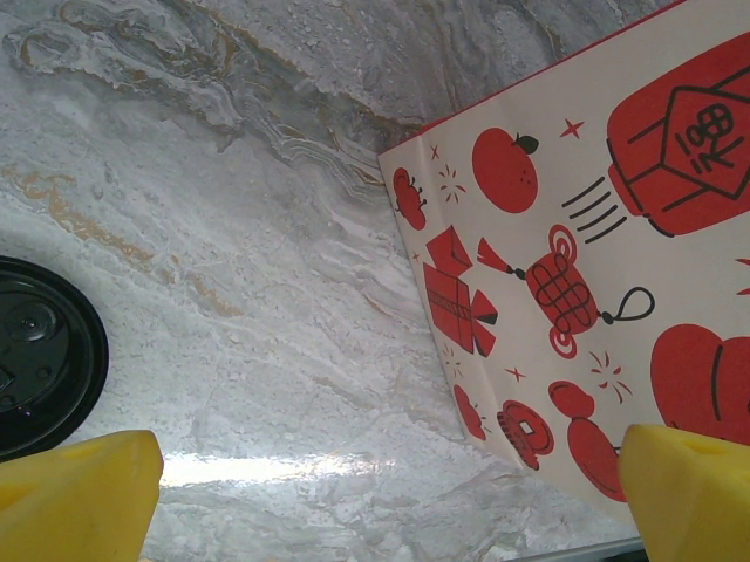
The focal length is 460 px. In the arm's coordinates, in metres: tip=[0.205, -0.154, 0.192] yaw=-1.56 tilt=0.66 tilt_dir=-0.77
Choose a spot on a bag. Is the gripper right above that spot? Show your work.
Bag: at (609, 269)
Spot straight below the gripper: (228, 347)
Gap right in the image ≈ 0.112 m
Gap up in the image ≈ 0.040 m
Image right, in the arm's axes = (cos(yaw), sin(yaw)) = (cos(-1.56), sin(-1.56)) = (0.011, -1.000)
Image up, in the arm's axes = (-sin(yaw), cos(yaw)) = (1.000, 0.011)
Move = gap right × image right + gap up × image up = 0.112 × (0.011, -1.000) + 0.040 × (1.000, 0.011) = (0.041, -0.112) m
Target = tip + move = (0.205, -0.154) + (0.041, -0.112) = (0.246, -0.266) m
Length of the move = √(0.041² + (-0.112)²) = 0.119 m
Lined up (within 0.02 m)? 0.119 ≥ 0.02, so no
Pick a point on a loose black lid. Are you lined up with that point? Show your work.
Loose black lid: at (41, 357)
Spot straight below the gripper: (228, 347)
Gap right in the image ≈ -0.084 m
Gap up in the image ≈ 0.001 m
Image right, in the arm's axes = (cos(yaw), sin(yaw)) = (cos(-1.56), sin(-1.56)) = (0.011, -1.000)
Image up, in the arm's axes = (-sin(yaw), cos(yaw)) = (1.000, 0.011)
Move = gap right × image right + gap up × image up = -0.084 × (0.011, -1.000) + 0.001 × (1.000, 0.011) = (0.000, 0.084) m
Target = tip + move = (0.205, -0.154) + (0.000, 0.084) = (0.205, -0.070) m
Length of the move = √(0.000² + 0.084²) = 0.084 m
Lined up (within 0.02 m)? 0.084 ≥ 0.02, so no
